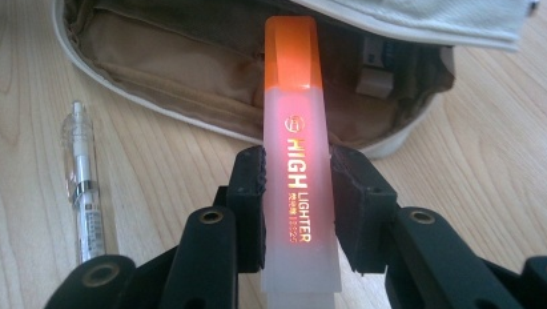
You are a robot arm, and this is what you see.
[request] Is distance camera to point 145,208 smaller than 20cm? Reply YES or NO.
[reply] YES
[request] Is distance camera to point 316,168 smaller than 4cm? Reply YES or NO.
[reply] NO
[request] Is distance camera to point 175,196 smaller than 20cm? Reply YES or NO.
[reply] YES
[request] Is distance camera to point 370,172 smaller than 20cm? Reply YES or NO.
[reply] YES
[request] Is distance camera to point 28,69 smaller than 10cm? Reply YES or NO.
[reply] NO
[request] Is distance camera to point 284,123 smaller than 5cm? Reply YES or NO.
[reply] NO
